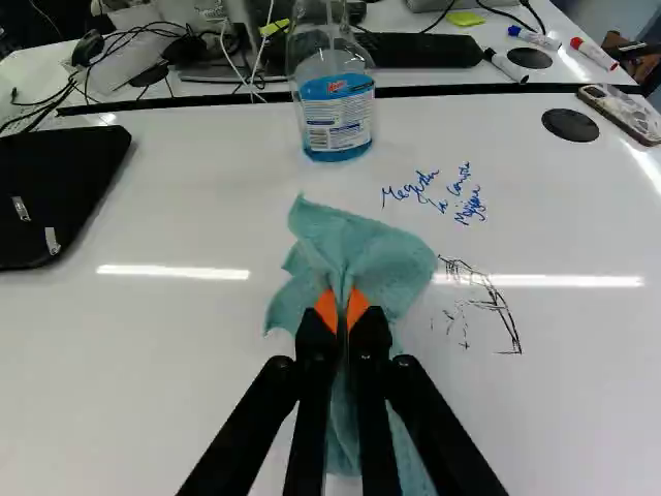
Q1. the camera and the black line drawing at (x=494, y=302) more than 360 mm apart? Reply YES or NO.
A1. NO

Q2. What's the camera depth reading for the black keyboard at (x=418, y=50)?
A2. 485 mm

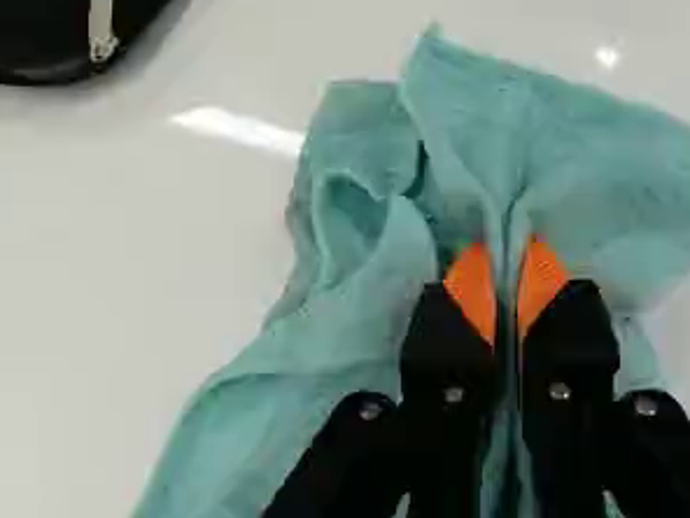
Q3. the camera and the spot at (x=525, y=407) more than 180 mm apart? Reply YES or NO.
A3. NO

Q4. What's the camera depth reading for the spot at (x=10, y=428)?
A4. 254 mm

